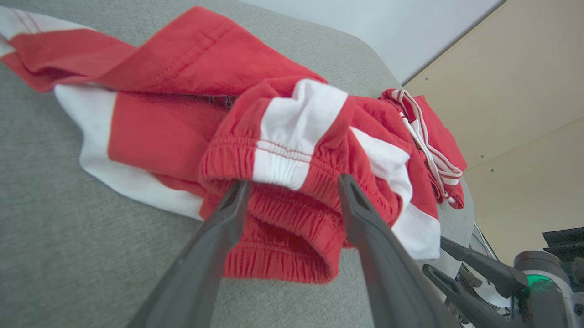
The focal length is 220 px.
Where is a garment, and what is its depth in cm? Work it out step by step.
Pixel: (199, 113)
Opposite edges: (177, 212), (264, 44)
Size in the image = √((264 − 177)² + (212 − 44)²) = 189 px
True size ≈ 10.1 cm
Depth = focal length × true size / size in the image = 220 × 10.1 / 189 = 11.8 cm
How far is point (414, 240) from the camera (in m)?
0.163
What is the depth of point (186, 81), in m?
0.098
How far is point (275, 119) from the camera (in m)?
0.094
